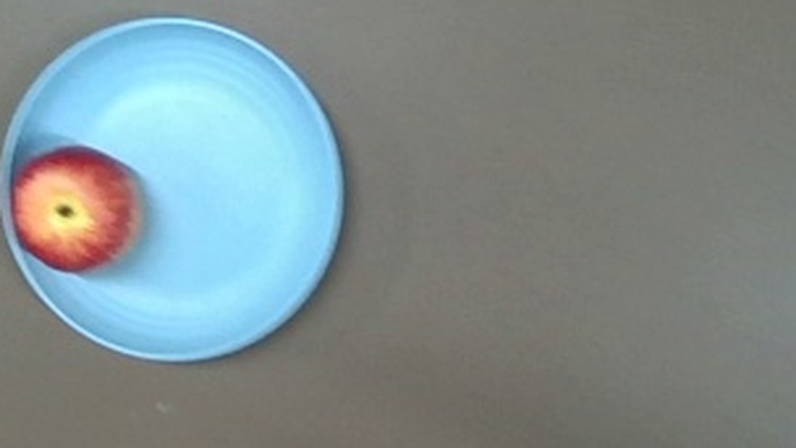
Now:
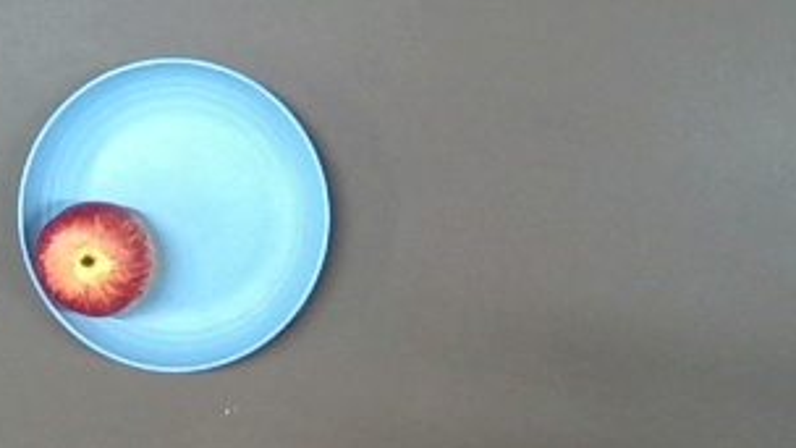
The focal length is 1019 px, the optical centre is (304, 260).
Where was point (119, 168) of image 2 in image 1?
[129, 123]
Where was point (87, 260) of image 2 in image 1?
[64, 210]
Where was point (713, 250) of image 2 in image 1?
[713, 403]
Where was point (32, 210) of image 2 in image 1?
[25, 138]
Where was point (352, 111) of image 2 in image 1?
[390, 140]
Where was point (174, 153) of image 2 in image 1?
[192, 124]
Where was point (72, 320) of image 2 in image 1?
[31, 267]
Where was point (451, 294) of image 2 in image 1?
[430, 362]
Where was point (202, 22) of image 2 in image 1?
out of view
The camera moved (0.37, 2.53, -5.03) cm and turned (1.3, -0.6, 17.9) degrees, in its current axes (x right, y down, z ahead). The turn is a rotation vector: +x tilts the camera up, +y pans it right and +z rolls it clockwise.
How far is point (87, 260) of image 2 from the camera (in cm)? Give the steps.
In image 1: (64, 210)
Lens distortion: small
Corrected for the turn = (64, 210) rotated by (-1.3, 0.6, -17.9) degrees = (75, 307)
Disparity in y = 307 - 260 = 47 px
Pixels from centre = 307 - 260 = 47 px
Depth = (focal length * move down - pixels from centre * move ahead) / disparity = (1019 * 2.53 - 47 * (-5.03)) / 47 = (2578.07 - (-236.41)) / 47 = 2814.48 / 47 = 59.9 cm
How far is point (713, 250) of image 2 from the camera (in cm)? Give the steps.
In image 1: (713, 403)
Lens distortion: small
Corrected for the turn = (713, 403) rotated by (-1.3, 0.6, -17.9) degrees = (754, 292)
Disparity in y = 292 - 250 = 42 px
Pixels from centre = 292 - 260 = 32 px
Depth = (focal length * move down - pixels from centre * move ahead) / disparity = (1019 * 2.53 - 32 * (-5.03)) / 42 = (2578.07 - (-160.96)) / 42 = 2739.03 / 42 = 65.2 cm
